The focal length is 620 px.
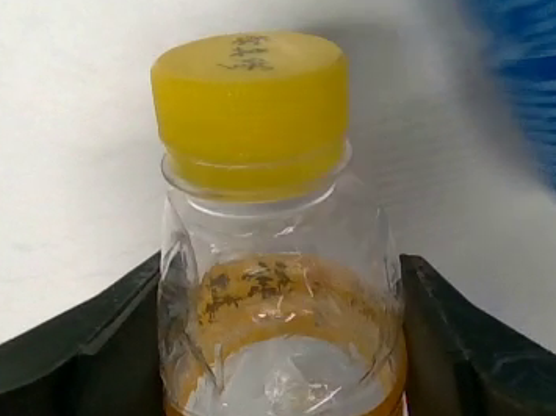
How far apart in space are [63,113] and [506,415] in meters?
0.173

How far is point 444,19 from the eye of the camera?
0.565 feet

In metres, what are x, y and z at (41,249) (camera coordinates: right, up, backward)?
(-0.084, -0.015, -0.224)

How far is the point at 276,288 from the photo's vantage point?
0.103 metres

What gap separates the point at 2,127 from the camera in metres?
0.202

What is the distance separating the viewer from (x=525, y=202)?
198mm

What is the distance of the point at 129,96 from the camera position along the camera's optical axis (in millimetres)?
193

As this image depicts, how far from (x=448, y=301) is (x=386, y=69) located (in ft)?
0.307

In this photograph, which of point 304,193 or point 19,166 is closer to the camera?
point 304,193

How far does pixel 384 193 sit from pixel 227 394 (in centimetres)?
11.3

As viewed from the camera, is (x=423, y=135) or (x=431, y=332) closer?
(x=431, y=332)

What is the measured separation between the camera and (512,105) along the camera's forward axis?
0.182m

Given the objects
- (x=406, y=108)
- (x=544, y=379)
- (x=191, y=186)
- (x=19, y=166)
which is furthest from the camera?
(x=19, y=166)

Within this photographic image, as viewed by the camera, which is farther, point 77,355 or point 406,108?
point 406,108

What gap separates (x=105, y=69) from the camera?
0.189 m

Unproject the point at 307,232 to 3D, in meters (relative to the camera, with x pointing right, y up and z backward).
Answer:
(0.005, -0.004, -0.101)

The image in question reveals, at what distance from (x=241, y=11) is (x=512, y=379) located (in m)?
0.136

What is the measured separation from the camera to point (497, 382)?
0.234ft

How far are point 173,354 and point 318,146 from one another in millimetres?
48

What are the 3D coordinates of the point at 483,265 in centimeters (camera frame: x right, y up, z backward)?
(7.2, -2.0, -21.1)

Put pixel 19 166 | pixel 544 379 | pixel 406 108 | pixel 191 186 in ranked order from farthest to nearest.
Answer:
pixel 19 166
pixel 406 108
pixel 191 186
pixel 544 379

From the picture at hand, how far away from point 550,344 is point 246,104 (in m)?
0.187

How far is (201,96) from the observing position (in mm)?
87
